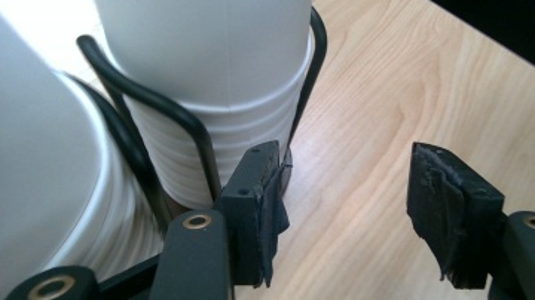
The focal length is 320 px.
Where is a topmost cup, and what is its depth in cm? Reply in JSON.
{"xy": [207, 40], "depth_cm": 10.1}
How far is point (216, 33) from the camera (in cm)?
9.9
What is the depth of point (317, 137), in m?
0.282
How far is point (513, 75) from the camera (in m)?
0.390
